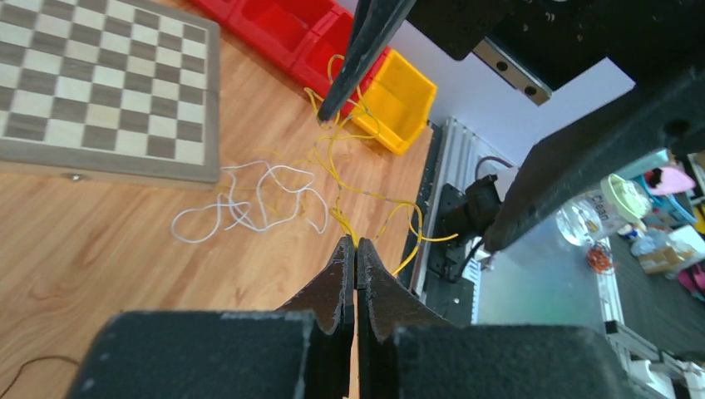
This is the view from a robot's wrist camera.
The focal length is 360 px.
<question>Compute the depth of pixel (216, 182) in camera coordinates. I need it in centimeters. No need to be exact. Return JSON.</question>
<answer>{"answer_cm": 45}</answer>
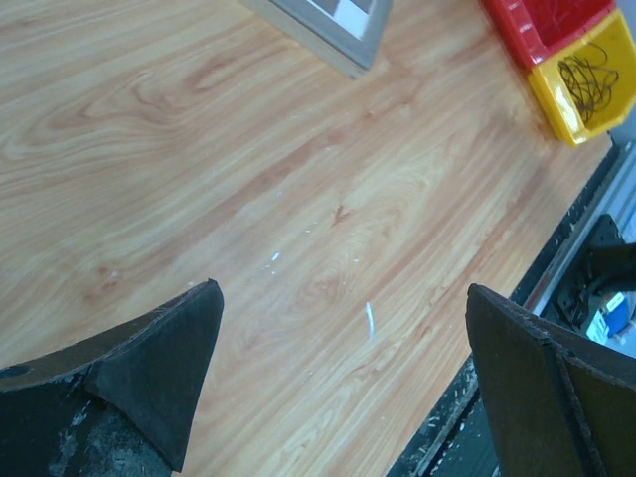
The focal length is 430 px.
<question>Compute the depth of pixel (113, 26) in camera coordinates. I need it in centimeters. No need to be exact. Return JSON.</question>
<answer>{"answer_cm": 33}</answer>
